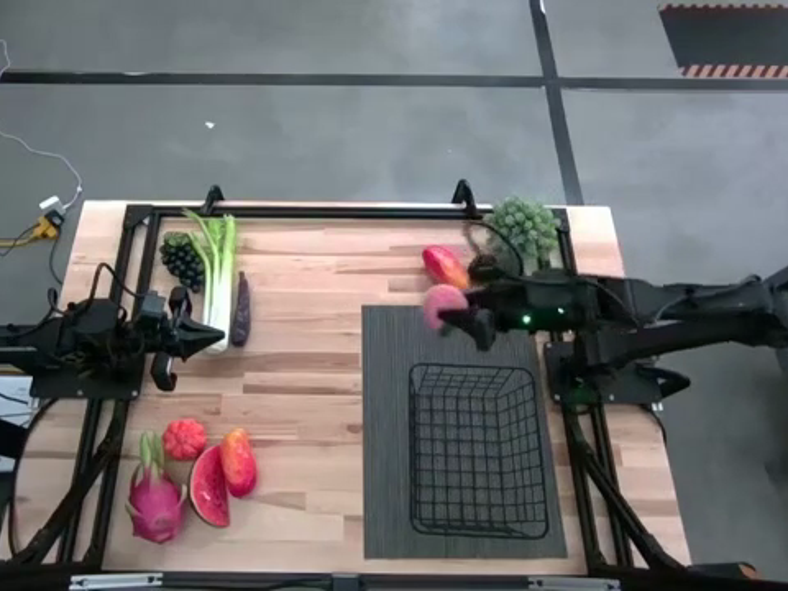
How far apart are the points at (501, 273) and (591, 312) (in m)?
0.131
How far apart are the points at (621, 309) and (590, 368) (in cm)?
22.4
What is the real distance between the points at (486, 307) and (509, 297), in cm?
4.6
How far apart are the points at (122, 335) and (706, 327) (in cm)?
92.7
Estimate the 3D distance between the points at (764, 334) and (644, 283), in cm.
18.7
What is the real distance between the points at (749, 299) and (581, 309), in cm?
22.5
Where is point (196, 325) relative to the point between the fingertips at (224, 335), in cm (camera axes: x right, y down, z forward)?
-4.7, -1.7, -0.2
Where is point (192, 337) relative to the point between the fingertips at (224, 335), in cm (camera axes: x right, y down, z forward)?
-4.8, 0.1, -2.0
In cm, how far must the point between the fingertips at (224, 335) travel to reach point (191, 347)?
5.8
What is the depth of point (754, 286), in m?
0.712
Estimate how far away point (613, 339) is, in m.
0.900
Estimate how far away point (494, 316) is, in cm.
75.8
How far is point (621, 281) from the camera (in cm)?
72.7
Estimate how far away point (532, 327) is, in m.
0.779
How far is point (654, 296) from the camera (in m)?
0.720
